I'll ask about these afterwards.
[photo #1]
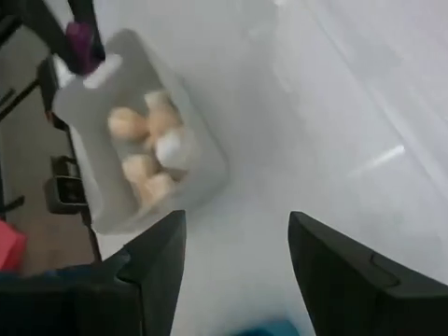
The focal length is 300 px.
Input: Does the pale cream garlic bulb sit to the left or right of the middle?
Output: left
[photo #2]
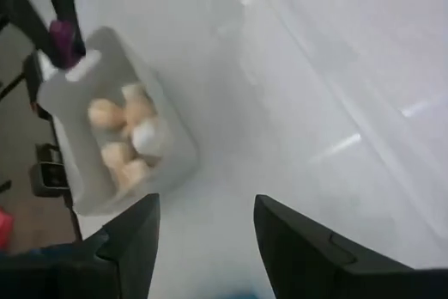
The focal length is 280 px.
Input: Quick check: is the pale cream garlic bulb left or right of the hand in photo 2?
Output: left
